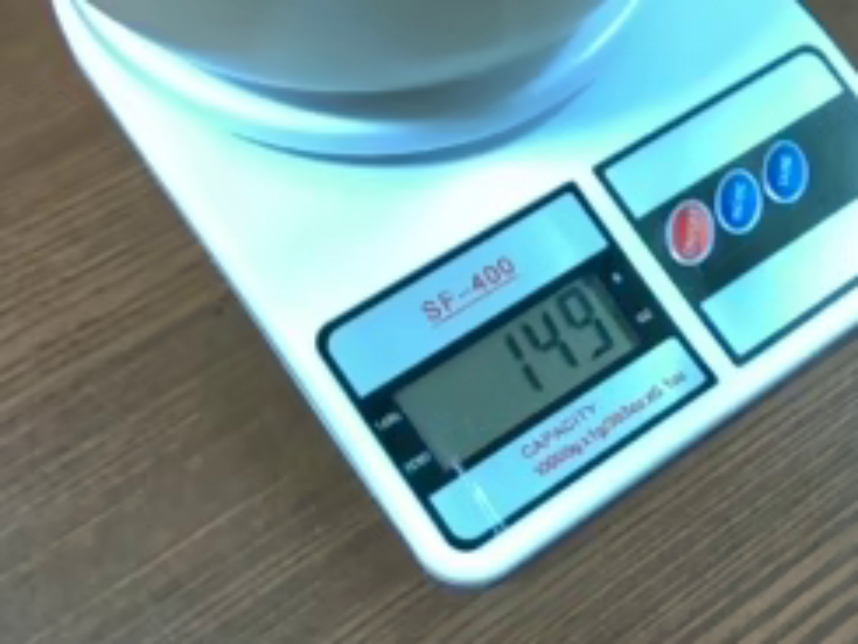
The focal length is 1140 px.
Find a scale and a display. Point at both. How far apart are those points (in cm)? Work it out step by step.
Scale: at (544, 253), depth: about 24.8 cm
Display: at (506, 376), depth: about 23.9 cm
Difference in the image plane: about 2.8 cm
Depth difference = 24.8 - 23.9 = 0.9 cm
Distance = sqrt(difference in the image plane^2 + depth difference^2) = sqrt(2.8^2 + 0.9^2) = 2.9 cm
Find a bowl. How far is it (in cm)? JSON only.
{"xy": [302, 19], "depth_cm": 18.6}
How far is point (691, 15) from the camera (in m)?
0.274
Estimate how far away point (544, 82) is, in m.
0.247
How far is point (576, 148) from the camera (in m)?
0.257
